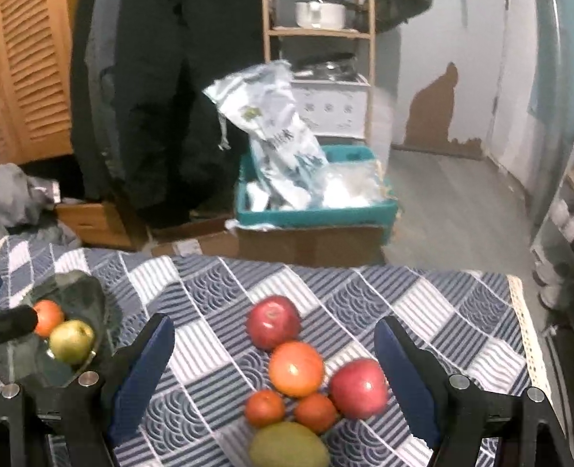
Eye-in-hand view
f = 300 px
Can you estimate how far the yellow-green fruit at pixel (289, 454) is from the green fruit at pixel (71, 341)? They're about 12 inches apart.
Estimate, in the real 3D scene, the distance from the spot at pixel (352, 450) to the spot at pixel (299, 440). They're about 3 inches apart.
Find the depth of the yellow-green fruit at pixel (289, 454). Its depth is about 9 inches.
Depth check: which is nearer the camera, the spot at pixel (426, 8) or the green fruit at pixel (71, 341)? The green fruit at pixel (71, 341), I think.
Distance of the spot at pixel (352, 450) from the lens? The camera is 10 inches from the spot at pixel (352, 450).
